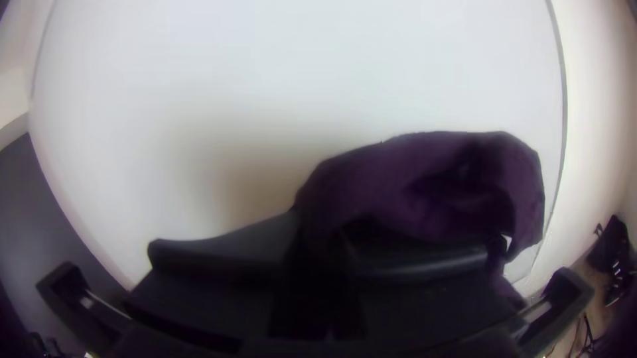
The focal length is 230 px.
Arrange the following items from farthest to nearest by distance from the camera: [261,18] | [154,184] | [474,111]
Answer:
1. [154,184]
2. [474,111]
3. [261,18]

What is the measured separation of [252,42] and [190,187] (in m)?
0.23

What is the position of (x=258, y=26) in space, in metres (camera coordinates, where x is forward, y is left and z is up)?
(0.233, 0.072, 0.149)

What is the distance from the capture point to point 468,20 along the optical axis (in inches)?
8.99

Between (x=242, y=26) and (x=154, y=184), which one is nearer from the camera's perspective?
(x=242, y=26)

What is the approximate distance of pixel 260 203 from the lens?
0.32 m

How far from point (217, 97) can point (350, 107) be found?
167mm

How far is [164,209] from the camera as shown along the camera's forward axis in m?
0.33

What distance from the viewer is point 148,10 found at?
214mm

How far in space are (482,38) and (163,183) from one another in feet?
1.79

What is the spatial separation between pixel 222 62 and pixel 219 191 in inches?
7.27

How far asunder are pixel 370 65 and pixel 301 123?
11.0 centimetres

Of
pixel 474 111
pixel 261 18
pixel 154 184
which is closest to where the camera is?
pixel 261 18

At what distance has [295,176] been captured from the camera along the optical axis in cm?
30.5

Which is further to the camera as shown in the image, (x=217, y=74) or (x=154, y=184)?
(x=154, y=184)

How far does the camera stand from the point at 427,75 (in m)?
0.26

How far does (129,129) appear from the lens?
27.5cm

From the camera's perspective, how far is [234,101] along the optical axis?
26.6 centimetres

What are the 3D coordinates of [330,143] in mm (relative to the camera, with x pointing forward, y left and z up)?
(289, -15, 11)

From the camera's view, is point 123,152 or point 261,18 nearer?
point 261,18

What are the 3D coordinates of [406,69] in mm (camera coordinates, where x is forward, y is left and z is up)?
(255, -108, 103)

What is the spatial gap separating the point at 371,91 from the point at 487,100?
193mm

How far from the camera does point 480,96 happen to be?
0.885ft
